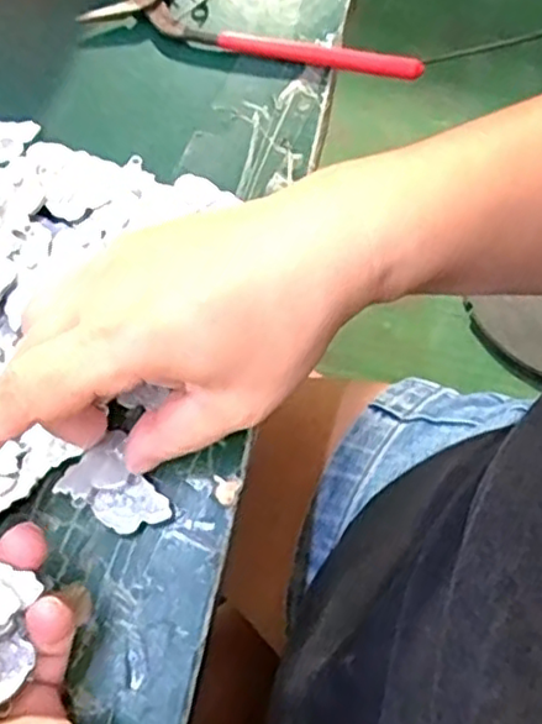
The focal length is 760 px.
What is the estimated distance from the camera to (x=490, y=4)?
129.8 cm

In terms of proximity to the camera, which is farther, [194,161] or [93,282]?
[194,161]

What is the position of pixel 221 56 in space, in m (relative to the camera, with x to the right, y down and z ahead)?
(-0.023, -0.145, 0.354)

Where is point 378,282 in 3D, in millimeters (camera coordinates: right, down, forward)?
(34, -25, 236)

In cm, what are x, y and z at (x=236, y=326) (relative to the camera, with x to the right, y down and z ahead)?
(-1.0, -1.0, 22.2)

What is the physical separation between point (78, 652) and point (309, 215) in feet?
0.548

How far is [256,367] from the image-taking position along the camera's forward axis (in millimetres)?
229

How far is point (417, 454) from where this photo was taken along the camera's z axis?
422 millimetres

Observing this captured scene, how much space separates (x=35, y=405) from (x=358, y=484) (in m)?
0.239

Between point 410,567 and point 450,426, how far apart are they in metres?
0.144

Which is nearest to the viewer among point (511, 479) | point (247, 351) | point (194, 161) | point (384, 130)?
point (511, 479)

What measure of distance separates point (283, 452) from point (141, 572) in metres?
0.235

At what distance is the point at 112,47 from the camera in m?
0.357

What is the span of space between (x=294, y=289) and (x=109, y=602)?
0.435ft

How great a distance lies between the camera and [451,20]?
1318mm

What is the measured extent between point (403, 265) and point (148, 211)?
125 millimetres

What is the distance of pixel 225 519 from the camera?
283 millimetres

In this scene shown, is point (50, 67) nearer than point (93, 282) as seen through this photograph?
No

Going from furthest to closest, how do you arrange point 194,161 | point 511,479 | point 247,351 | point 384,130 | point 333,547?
point 384,130, point 333,547, point 194,161, point 247,351, point 511,479

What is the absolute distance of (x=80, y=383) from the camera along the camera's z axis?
0.220 meters

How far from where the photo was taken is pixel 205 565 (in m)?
0.276

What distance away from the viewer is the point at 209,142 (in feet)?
1.111

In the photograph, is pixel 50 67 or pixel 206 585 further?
pixel 50 67
